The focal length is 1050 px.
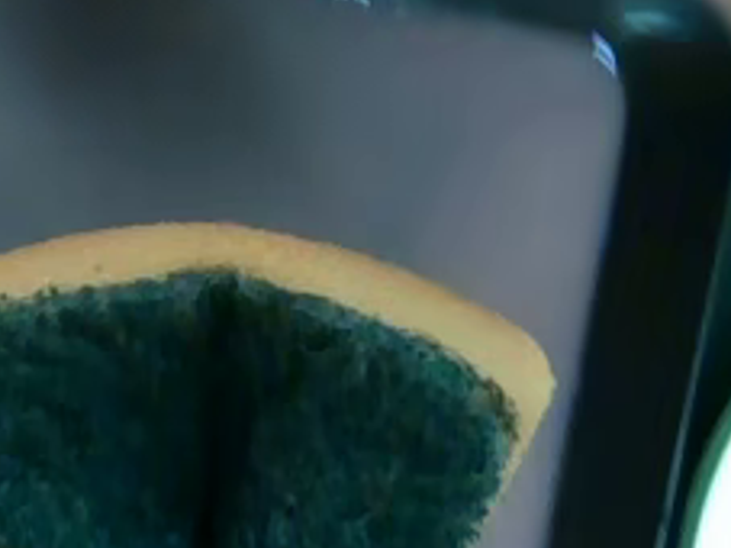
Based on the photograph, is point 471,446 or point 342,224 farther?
point 342,224

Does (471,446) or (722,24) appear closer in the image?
(471,446)

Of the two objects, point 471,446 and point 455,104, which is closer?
point 471,446

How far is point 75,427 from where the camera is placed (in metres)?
0.085

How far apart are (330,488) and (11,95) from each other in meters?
0.183

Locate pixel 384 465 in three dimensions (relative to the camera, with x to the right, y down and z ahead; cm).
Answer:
(0.1, 1.6, 8.7)

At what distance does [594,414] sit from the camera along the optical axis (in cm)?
27.5

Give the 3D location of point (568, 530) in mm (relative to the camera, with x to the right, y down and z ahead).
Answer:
(50, 66, 277)

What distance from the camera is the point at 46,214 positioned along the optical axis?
0.243 metres

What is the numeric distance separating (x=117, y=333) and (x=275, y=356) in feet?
0.044

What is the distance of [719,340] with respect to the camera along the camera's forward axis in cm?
29.2

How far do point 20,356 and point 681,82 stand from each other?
214 millimetres

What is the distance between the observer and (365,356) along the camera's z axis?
8.8 cm

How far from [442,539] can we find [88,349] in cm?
3.3

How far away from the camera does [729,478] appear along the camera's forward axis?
0.289m

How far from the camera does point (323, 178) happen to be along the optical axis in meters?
0.262

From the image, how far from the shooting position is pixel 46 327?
0.085 metres
